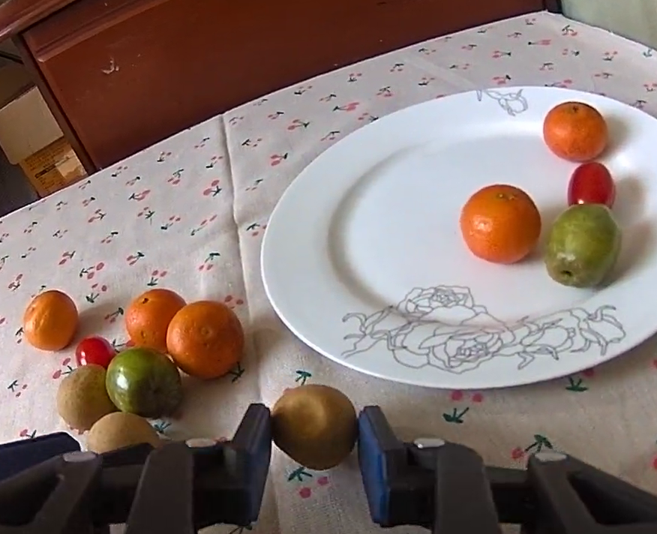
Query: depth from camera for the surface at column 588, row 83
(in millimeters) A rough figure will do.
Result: 309 mm.
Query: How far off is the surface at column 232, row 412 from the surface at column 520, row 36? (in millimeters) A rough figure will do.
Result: 350 mm.
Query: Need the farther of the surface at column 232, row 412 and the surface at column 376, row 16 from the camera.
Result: The surface at column 376, row 16.
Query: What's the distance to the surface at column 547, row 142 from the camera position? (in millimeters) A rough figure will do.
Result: 249 mm.
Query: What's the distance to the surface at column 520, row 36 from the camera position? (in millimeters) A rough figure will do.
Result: 388 mm.
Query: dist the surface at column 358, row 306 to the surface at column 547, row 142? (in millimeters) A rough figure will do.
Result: 125 mm.
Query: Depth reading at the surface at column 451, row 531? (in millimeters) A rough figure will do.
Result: 67 mm.
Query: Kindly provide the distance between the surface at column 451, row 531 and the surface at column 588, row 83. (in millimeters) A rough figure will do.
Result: 319 mm.
